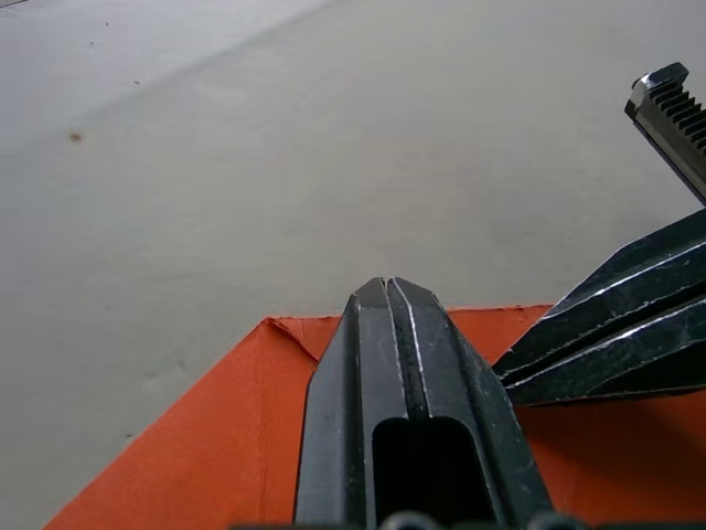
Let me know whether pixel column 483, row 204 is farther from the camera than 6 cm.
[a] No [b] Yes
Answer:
[b]
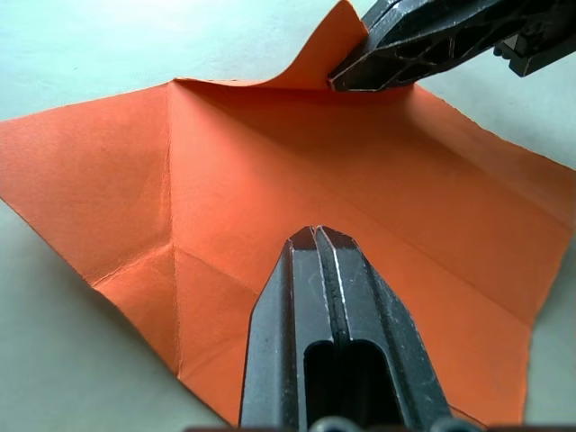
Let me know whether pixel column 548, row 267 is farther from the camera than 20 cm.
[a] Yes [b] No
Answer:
[b]
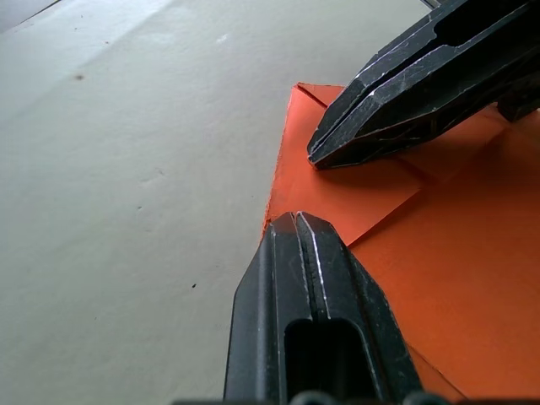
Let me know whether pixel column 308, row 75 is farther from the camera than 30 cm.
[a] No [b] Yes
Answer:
[a]
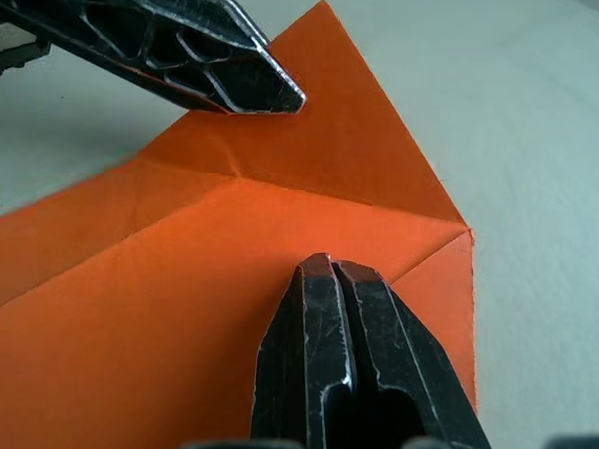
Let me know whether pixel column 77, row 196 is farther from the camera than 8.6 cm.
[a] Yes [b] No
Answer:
[a]
